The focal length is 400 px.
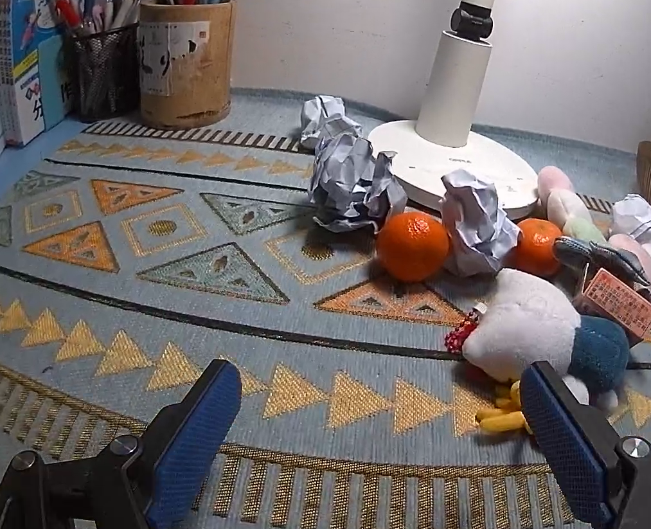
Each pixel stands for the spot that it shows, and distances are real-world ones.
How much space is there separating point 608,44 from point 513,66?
122 mm

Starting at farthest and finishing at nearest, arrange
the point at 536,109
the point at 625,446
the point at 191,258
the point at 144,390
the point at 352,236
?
the point at 536,109, the point at 352,236, the point at 191,258, the point at 144,390, the point at 625,446

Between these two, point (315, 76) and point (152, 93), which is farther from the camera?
point (315, 76)

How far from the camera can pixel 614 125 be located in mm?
354

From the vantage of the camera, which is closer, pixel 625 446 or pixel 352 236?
pixel 625 446

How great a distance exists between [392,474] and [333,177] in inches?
6.08

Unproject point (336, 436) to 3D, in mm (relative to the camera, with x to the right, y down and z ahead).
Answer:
(3, 69, 147)

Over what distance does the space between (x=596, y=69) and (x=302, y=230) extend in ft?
1.215

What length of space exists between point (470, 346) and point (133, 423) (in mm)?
149

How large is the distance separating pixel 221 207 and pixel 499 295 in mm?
181

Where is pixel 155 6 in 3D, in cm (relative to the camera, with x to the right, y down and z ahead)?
(-15.7, -22.1, 26.9)

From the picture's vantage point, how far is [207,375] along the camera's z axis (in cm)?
10.3

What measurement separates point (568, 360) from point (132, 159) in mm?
336

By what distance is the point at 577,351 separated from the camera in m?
0.144

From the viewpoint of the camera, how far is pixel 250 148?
0.325 metres

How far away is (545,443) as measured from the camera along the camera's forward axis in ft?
0.274

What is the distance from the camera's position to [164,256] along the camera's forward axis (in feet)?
0.711

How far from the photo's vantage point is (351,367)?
0.174m

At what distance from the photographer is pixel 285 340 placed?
0.182 metres

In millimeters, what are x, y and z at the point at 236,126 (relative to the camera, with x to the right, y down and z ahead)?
(-89, -131, 359)

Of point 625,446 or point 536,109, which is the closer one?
point 625,446

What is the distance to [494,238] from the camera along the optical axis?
7.67 inches

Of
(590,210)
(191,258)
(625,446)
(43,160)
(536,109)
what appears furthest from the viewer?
(536,109)
